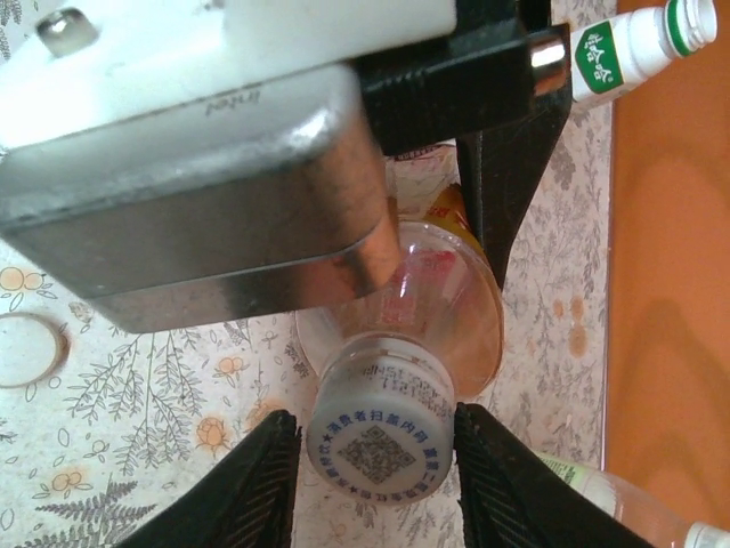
Relative to the white bottle at x=627, y=48, does the gripper go away from or toward it when sliding slightly left in the camera's view? -> Away from
If you guide a person facing the camera toward the small white cap at x=31, y=345 by clock directions, with 12 straight ahead, is it closer to 3 o'clock or 9 o'clock? -> 3 o'clock
If the small white cap at x=31, y=345 stays put and the white bottle at x=627, y=48 is nudged sideways toward it, is the white bottle at x=627, y=48 nudged left or right? -> Left
Scrolling through this picture from its upper end, which of the white bottle at x=627, y=48 or the small white cap at x=31, y=345 do you come across first? -> The white bottle
